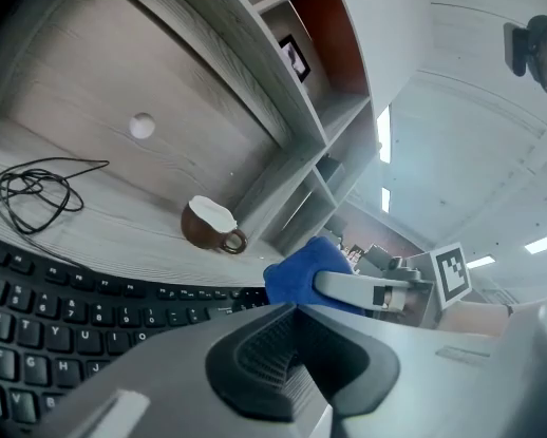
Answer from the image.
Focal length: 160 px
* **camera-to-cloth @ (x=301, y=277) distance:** 0.170 metres.
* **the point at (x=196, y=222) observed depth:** 0.259 metres.
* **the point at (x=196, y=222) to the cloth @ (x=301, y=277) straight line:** 0.193 metres.
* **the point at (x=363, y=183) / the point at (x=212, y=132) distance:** 4.684 metres.
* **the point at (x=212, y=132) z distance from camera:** 0.332 metres.
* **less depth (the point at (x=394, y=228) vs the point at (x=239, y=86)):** The point at (x=239, y=86).
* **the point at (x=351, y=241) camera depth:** 4.765 metres.
